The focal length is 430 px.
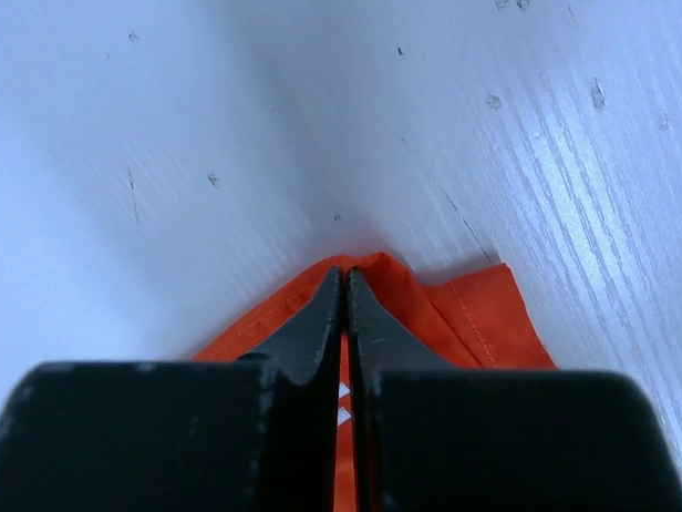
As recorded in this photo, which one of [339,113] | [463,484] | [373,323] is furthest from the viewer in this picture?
[339,113]

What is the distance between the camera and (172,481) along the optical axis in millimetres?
32

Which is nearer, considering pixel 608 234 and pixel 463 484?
pixel 463 484

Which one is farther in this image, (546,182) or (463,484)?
(546,182)

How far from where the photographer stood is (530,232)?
14.3 centimetres

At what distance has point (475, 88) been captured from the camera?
13.2 centimetres

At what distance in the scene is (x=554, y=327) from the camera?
153 millimetres

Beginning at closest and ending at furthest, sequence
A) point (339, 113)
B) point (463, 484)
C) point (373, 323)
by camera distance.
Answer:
point (463, 484)
point (373, 323)
point (339, 113)

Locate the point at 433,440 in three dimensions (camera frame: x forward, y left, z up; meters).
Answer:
(0.033, -0.007, -0.014)

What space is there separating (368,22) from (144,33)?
0.253 feet

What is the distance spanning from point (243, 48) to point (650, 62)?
125 millimetres

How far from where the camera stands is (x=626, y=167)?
13.1cm

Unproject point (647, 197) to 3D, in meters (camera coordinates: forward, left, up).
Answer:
(0.133, -0.099, 0.019)

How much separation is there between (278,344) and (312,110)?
0.280ft

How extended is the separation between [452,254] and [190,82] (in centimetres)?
10.9

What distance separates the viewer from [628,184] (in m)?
0.13

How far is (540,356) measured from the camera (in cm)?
15.2

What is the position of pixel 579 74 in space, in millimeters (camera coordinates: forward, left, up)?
(126, -72, 55)

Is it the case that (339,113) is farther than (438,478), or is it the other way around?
(339,113)

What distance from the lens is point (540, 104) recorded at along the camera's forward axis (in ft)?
0.43

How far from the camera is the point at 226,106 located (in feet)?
0.48

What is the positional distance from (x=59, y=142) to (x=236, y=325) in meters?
0.10
